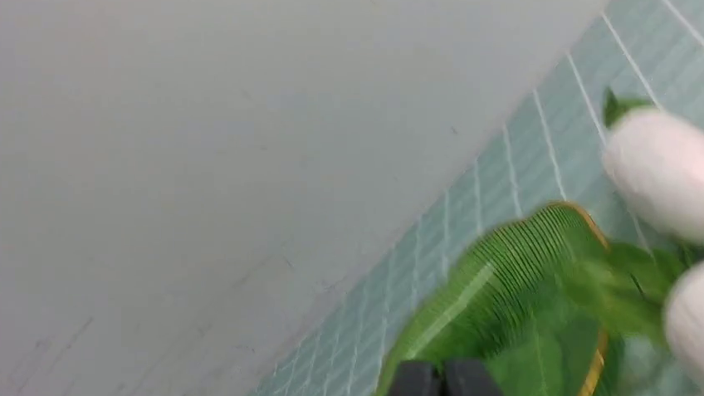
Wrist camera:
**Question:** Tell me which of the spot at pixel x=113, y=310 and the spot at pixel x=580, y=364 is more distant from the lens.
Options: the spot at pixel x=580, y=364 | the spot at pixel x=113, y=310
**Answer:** the spot at pixel x=113, y=310

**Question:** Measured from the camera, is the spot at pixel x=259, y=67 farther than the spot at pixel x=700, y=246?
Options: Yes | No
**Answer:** Yes

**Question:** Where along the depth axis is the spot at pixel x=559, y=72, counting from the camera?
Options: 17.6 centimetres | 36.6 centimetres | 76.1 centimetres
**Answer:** 76.1 centimetres

